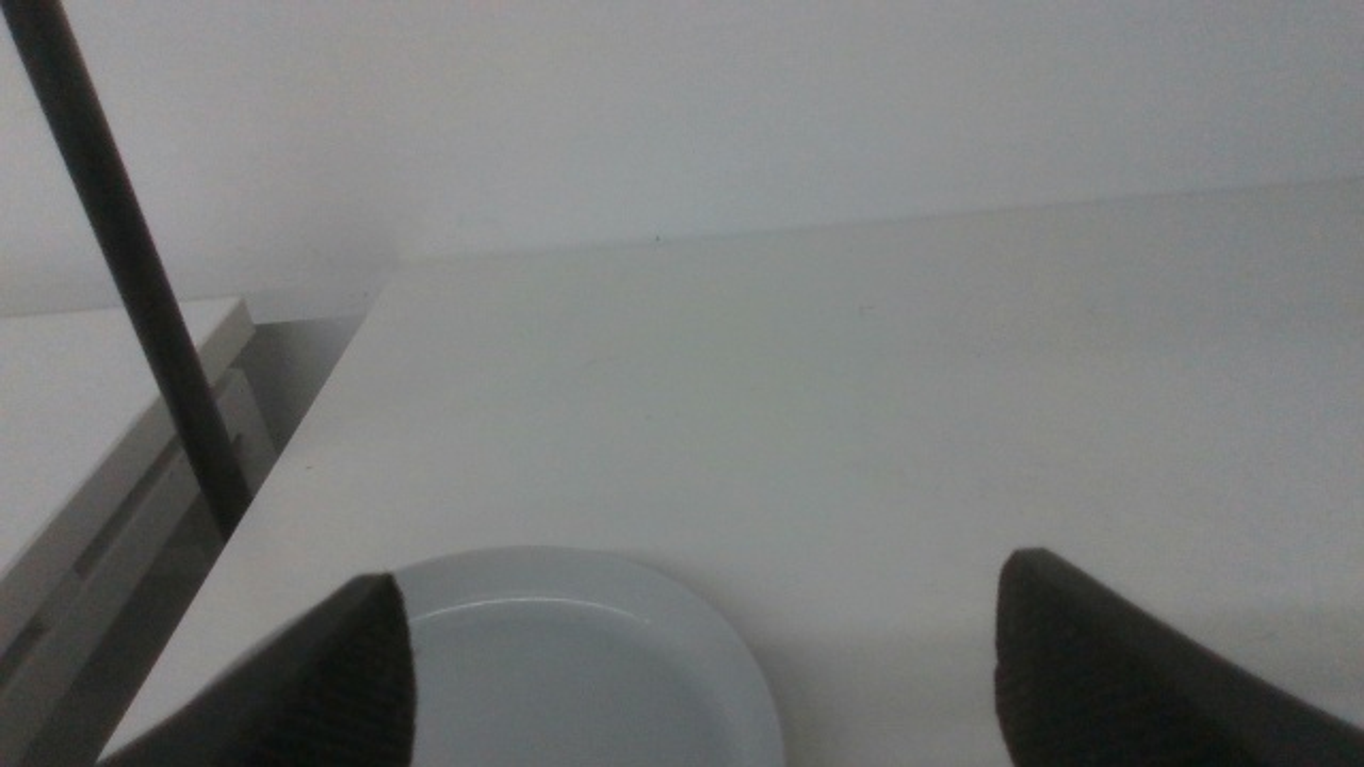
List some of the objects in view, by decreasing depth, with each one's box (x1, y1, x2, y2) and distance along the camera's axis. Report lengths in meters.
1. white drawer cabinet: [0, 300, 275, 763]; 0.449 m
2. black pole: [0, 0, 249, 537]; 0.339 m
3. white plate: [396, 548, 782, 767]; 0.324 m

